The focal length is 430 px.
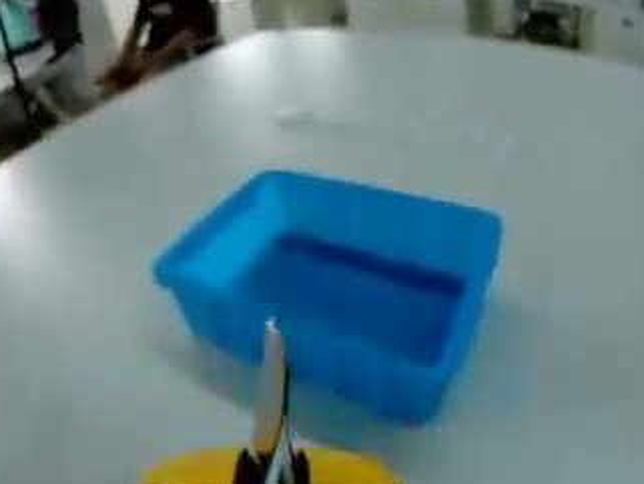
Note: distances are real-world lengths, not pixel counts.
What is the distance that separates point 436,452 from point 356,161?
0.296m

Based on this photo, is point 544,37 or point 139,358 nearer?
point 139,358

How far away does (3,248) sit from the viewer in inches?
14.47

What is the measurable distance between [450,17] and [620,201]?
83.17 inches

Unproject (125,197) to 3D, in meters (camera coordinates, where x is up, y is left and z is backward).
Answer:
(0.047, 0.208, -0.416)

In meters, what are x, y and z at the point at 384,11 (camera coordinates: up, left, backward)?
(1.313, -0.389, -2.167)

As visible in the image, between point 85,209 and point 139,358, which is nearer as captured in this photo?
point 139,358

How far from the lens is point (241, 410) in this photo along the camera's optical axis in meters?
0.214

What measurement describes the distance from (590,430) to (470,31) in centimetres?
242.0

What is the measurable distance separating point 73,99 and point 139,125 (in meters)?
1.667

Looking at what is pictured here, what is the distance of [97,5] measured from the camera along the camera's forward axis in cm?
280.8

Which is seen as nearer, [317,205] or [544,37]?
[317,205]

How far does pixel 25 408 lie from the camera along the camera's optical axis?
212 millimetres

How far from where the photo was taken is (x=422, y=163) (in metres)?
0.402

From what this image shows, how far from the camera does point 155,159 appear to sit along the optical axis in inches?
18.86

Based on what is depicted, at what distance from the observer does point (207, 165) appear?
44.7cm

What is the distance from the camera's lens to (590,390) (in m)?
0.195

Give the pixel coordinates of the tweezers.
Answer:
[269,398]
